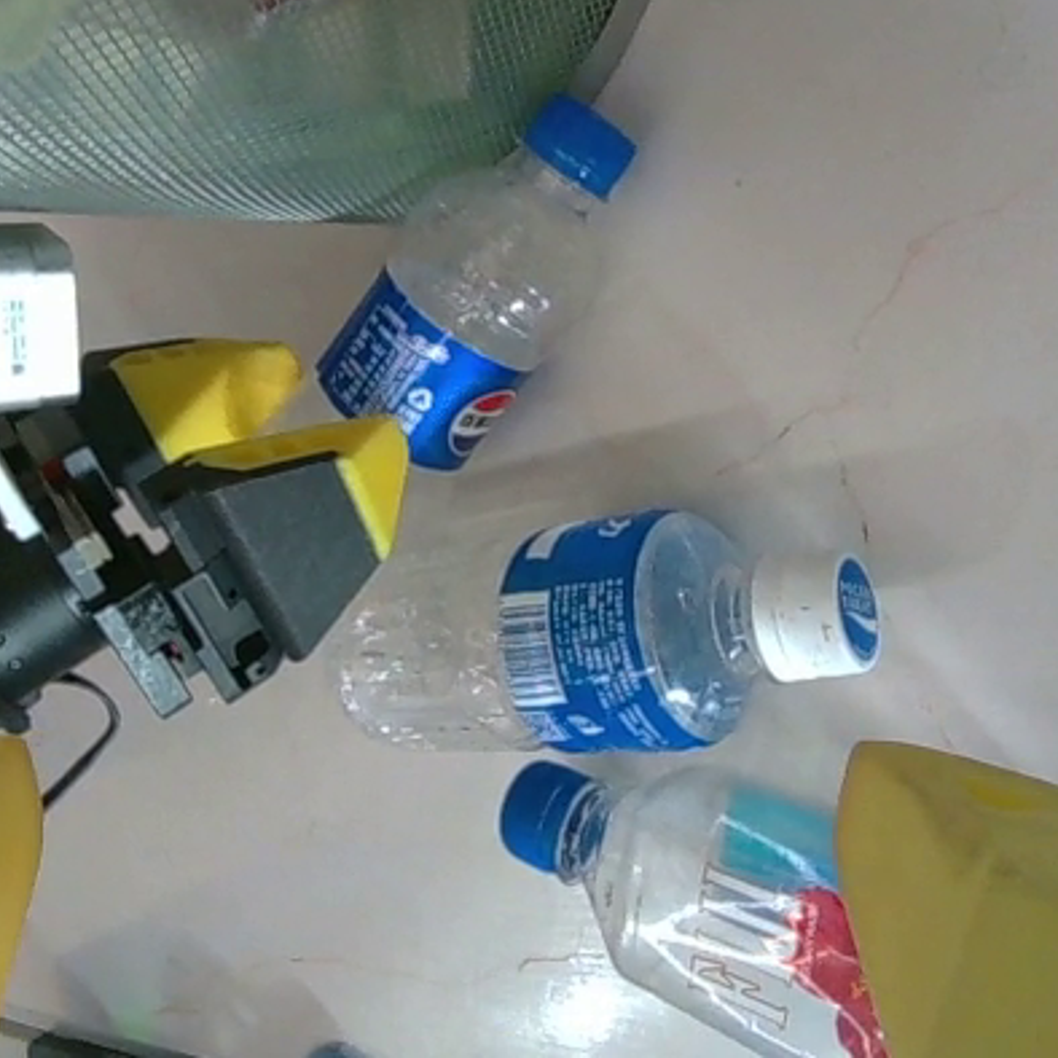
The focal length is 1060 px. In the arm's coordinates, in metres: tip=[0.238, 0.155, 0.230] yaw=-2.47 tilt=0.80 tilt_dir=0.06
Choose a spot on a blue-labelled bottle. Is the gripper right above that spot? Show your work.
Blue-labelled bottle: at (629, 629)
Going straight down, the gripper lands at: (1001, 521)
Error right in the picture: about -0.069 m
Error up in the picture: about -0.027 m
Picture right, in the arm's axes = (cos(yaw), sin(yaw)) = (cos(-2.47), sin(-2.47)) = (-0.783, -0.622)
Picture up, in the arm's axes = (-sin(yaw), cos(yaw)) = (0.622, -0.783)
Move = error right * picture right + error up * picture up = -0.069 * (-0.783, -0.622) + (-0.027) * (0.622, -0.783) = (0.037, 0.064) m
Target = tip + move = (0.238, 0.155) + (0.037, 0.064) = (0.275, 0.219) m
Length of the move = sqrt(0.037^2 + 0.064^2) = 0.074 m
Lined up (within 0.02 m)? 0.074 >= 0.02, so no
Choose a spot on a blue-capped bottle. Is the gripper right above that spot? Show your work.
Blue-capped bottle: at (487, 280)
Going straight down, the gripper lands at: (1001, 521)
Error right in the picture: about -0.132 m
Error up in the picture: about 0.063 m
Picture right, in the arm's axes = (cos(yaw), sin(yaw)) = (cos(-2.47), sin(-2.47)) = (-0.783, -0.622)
Picture up, in the arm's axes = (-sin(yaw), cos(yaw)) = (0.622, -0.783)
Move = error right * picture right + error up * picture up = -0.132 * (-0.783, -0.622) + 0.063 * (0.622, -0.783) = (0.143, 0.033) m
Target = tip + move = (0.238, 0.155) + (0.143, 0.033) = (0.381, 0.188) m
Length of the move = sqrt(0.143^2 + 0.033^2) = 0.147 m
Lined up (within 0.02 m)? 0.147 >= 0.02, so no
